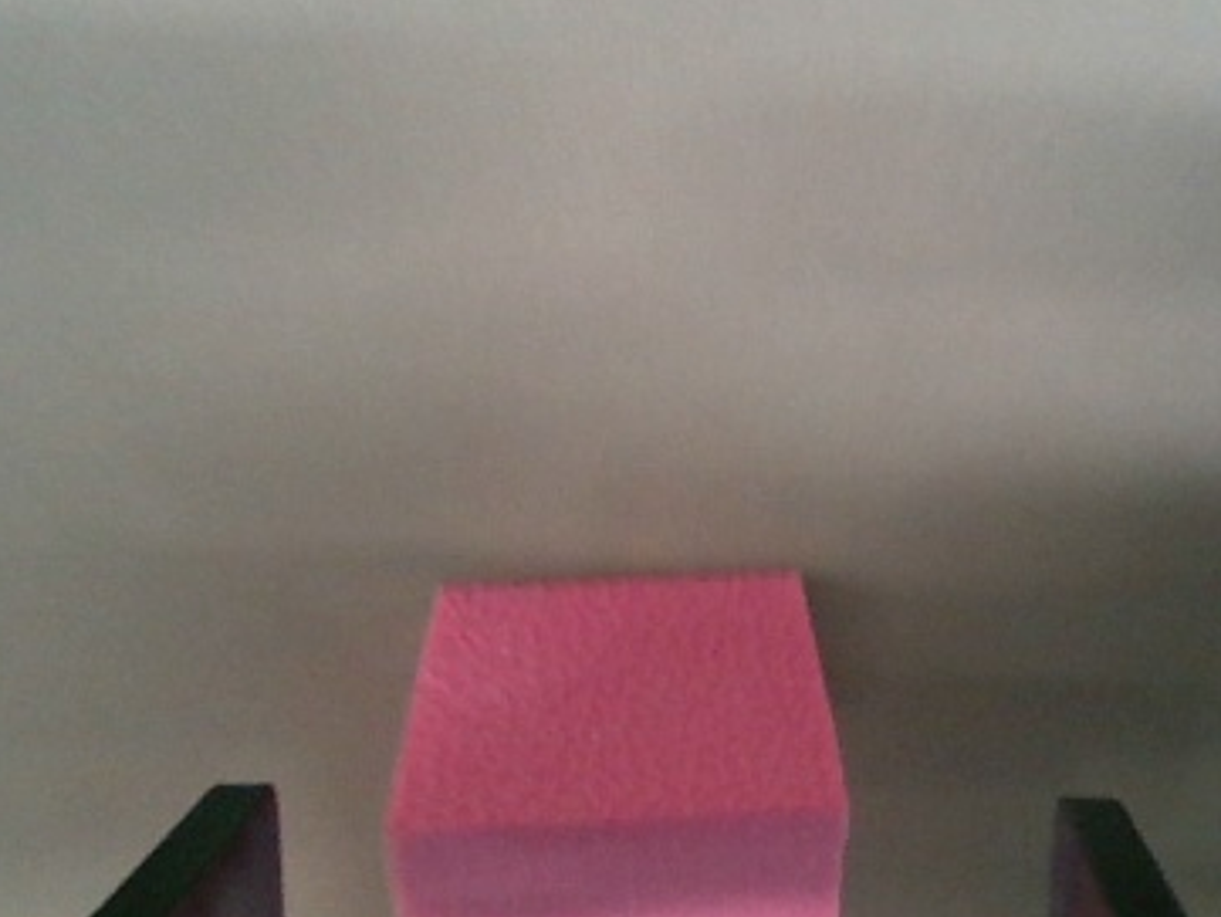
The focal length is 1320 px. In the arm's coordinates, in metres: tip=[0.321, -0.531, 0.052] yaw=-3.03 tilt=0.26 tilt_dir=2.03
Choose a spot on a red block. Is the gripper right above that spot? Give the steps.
Red block: pixel (624, 878)
Where the gripper would land: (669, 862)
Gap right in the picture ≈ -0.006 m
Gap up in the picture ≈ 0.002 m
Picture right, in the arm's axes = (cos(yaw), sin(yaw)) = (cos(-3.03), sin(-3.03)) = (-0.994, -0.111)
Picture up, in the arm's axes = (-sin(yaw), cos(yaw)) = (0.111, -0.994)
Move = gap right * picture right + gap up * picture up = -0.006 * (-0.994, -0.111) + 0.002 * (0.111, -0.994) = (0.006, -0.001) m
Target = tip + move = (0.321, -0.531) + (0.006, -0.001) = (0.327, -0.532) m
Distance to move = sqrt(0.006^2 + (-0.001)^2) = 0.006 m
Lined up (within 0.02 m)? 0.006 < 0.02, so yes
